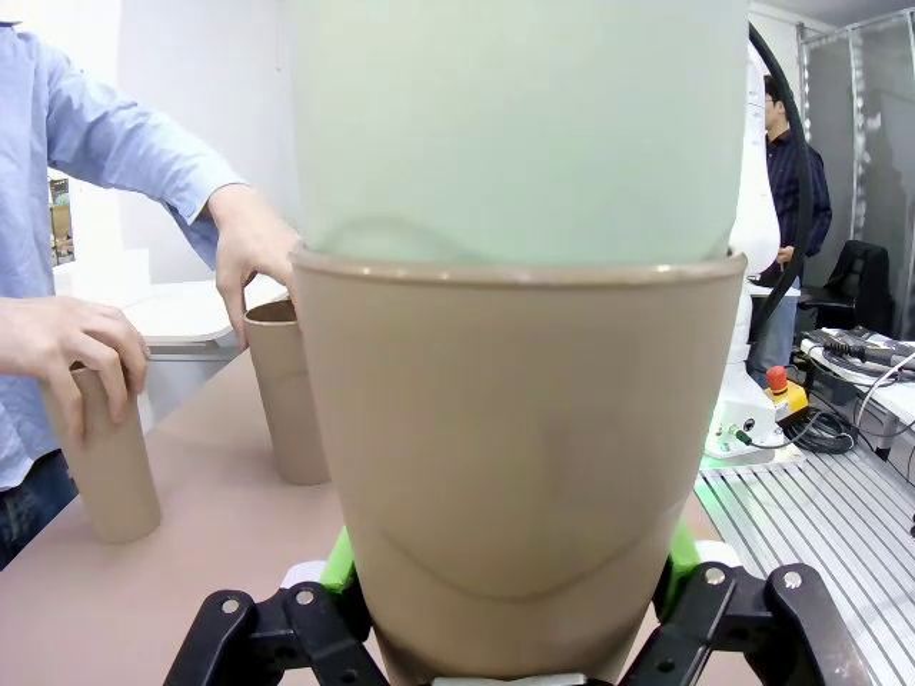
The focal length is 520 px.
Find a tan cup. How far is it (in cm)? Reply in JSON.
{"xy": [272, 327], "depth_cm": 40.5}
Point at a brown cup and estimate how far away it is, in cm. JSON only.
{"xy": [516, 415], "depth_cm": 6.6}
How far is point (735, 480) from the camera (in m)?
0.689
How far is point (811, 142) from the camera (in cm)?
297.1
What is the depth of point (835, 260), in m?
2.857
